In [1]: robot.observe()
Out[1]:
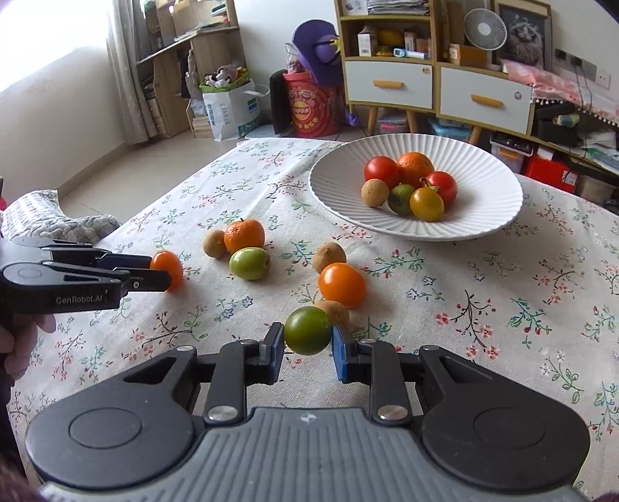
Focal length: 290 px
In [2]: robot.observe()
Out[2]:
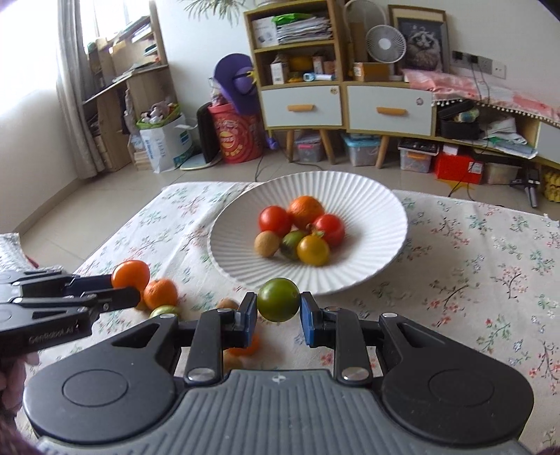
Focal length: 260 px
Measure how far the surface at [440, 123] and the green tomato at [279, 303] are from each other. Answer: About 43.4 inches.
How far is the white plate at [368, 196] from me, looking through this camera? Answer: About 11.7 inches.
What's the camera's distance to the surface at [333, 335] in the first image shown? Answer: About 5.3 inches.
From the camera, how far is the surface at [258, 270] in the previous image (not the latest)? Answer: About 9.0 inches.
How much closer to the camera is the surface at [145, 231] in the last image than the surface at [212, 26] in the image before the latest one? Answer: 31.2 inches.
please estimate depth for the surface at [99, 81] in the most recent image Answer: About 64.3 inches.
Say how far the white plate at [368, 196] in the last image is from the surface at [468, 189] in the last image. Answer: About 37.4 inches.
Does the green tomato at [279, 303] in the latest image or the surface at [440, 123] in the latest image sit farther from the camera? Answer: The surface at [440, 123] in the latest image.
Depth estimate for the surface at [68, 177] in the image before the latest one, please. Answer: About 61.9 inches.
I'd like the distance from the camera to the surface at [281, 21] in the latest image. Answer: About 32.0 inches.
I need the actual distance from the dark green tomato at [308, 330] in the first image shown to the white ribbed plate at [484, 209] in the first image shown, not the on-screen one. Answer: About 7.8 inches.
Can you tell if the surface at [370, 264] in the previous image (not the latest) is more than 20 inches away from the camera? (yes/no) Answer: No.
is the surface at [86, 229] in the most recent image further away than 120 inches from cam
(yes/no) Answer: No.
